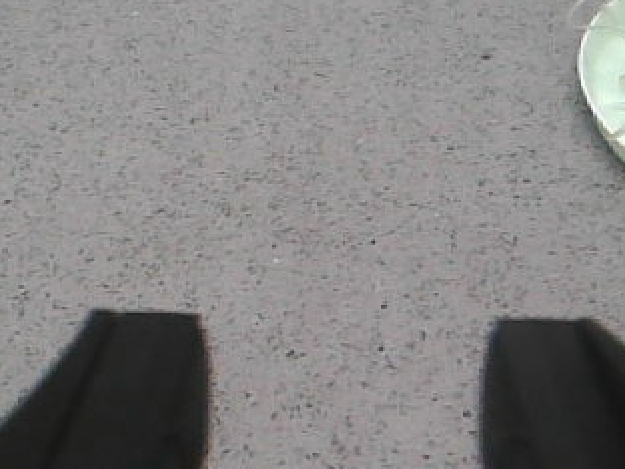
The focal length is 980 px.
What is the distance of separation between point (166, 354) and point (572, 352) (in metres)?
0.044

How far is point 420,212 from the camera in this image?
409 millimetres

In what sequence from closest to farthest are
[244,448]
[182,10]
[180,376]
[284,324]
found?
[180,376] < [244,448] < [284,324] < [182,10]

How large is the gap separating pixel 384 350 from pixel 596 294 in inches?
3.32

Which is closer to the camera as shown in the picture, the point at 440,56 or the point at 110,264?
the point at 110,264

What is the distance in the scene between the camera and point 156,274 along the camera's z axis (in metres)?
0.396

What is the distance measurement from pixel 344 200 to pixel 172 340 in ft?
1.022

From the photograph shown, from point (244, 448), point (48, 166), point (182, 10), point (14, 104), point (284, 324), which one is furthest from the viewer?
point (182, 10)

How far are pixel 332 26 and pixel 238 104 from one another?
0.075 m

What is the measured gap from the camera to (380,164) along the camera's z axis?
431 millimetres

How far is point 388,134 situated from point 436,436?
0.155 metres

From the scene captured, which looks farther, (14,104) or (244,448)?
(14,104)

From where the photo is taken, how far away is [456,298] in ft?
1.236

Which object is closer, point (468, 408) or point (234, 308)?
point (468, 408)

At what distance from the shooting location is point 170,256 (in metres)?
0.403

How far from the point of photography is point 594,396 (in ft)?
0.329

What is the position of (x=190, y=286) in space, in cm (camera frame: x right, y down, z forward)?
(-4.8, 2.0, 39.1)

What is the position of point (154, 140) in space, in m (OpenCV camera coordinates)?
(-0.073, -0.043, 0.452)

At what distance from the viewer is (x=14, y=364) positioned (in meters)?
0.372

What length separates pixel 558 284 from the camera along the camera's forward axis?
1.240 feet

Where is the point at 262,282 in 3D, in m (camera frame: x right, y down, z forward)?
(-0.020, 0.019, 0.389)

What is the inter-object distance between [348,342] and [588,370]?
0.265 metres

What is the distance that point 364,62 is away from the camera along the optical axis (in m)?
0.482
